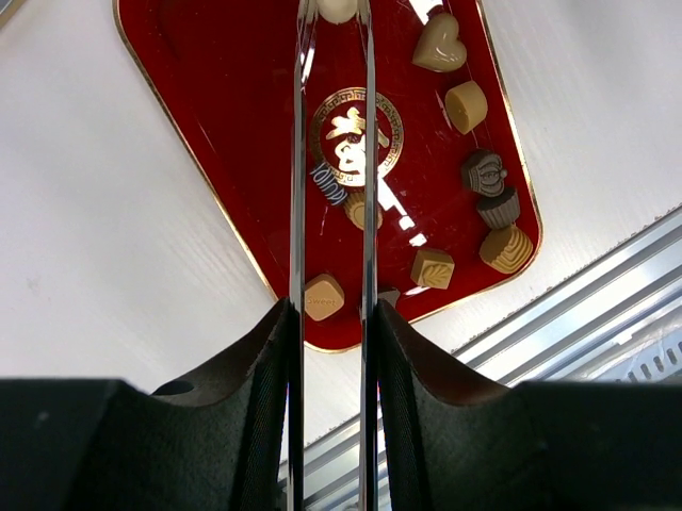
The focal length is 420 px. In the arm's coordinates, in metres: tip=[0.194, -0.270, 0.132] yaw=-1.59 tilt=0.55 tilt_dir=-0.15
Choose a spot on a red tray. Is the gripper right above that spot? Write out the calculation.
Red tray: at (214, 59)
Spot straight below the gripper: (319, 224)
Error right in the image ~ -0.056 m
Error up in the image ~ 0.094 m
Image right, in the arm's axes = (cos(yaw), sin(yaw)) = (cos(-1.59), sin(-1.59)) = (-0.019, -1.000)
Image up, in the arm's axes = (-sin(yaw), cos(yaw)) = (1.000, -0.019)
Move = error right * image right + error up * image up = -0.056 * (-0.019, -1.000) + 0.094 * (1.000, -0.019) = (0.095, 0.054) m
New position = tip + move = (0.194, -0.270) + (0.095, 0.054) = (0.289, -0.216) m
Length of the move = sqrt(0.095**2 + 0.054**2) = 0.109 m
Lined up (within 0.02 m)? 0.109 >= 0.02, so no
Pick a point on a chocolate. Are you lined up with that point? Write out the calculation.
Chocolate: at (484, 175)
Spot straight below the gripper: (319, 224)
Error right in the image ~ 0.095 m
Error up in the image ~ 0.033 m
Image right, in the arm's axes = (cos(yaw), sin(yaw)) = (cos(-1.59), sin(-1.59)) = (-0.019, -1.000)
Image up, in the arm's axes = (-sin(yaw), cos(yaw)) = (1.000, -0.019)
Move = error right * image right + error up * image up = 0.095 * (-0.019, -1.000) + 0.033 * (1.000, -0.019) = (0.031, -0.096) m
New position = tip + move = (0.194, -0.270) + (0.031, -0.096) = (0.225, -0.366) m
Length of the move = sqrt(0.031**2 + (-0.096)**2) = 0.101 m
Lined up (within 0.02 m)? 0.101 >= 0.02, so no
